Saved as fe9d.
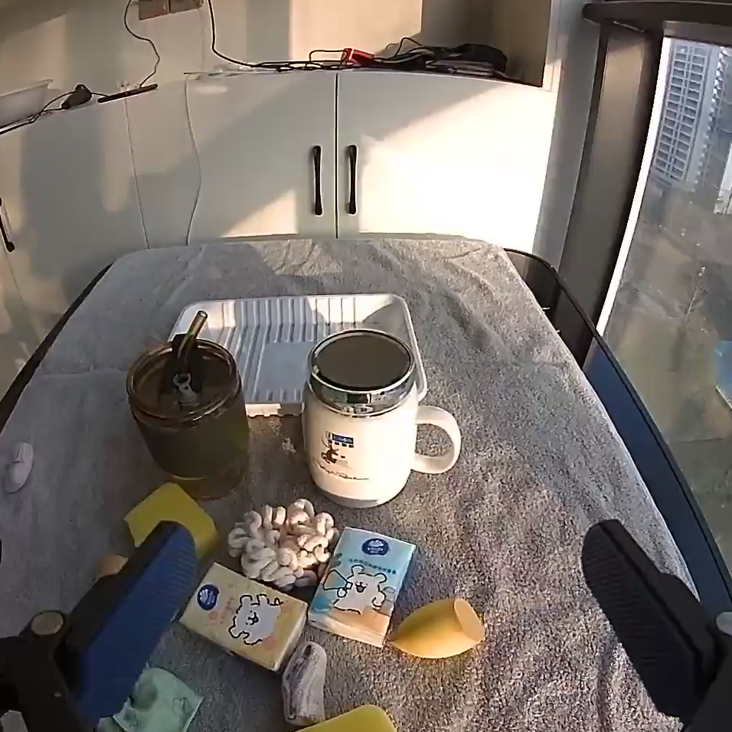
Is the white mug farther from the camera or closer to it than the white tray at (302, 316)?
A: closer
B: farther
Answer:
A: closer
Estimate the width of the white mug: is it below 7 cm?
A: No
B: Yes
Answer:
A: No
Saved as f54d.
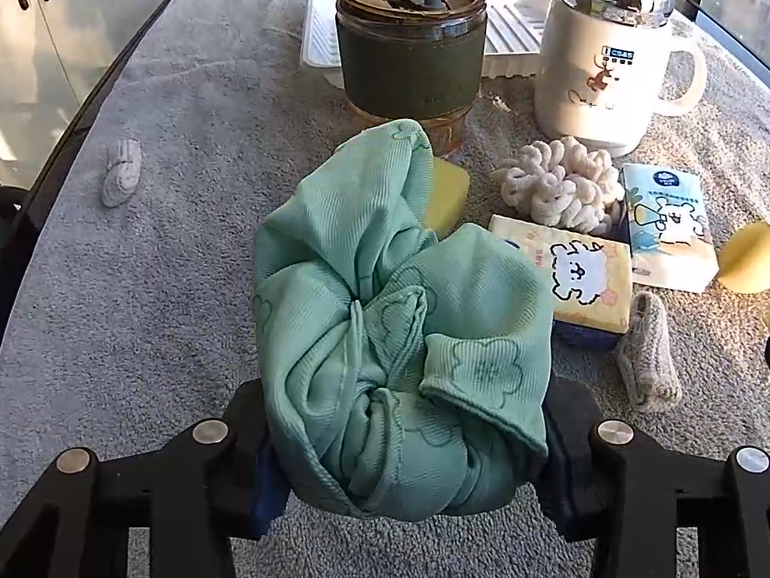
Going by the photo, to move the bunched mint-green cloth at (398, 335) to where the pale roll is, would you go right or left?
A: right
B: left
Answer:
B: left
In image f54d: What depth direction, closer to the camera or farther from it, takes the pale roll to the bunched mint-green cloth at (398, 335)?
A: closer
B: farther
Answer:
A: closer
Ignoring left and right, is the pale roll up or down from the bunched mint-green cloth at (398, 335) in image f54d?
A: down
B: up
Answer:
B: up
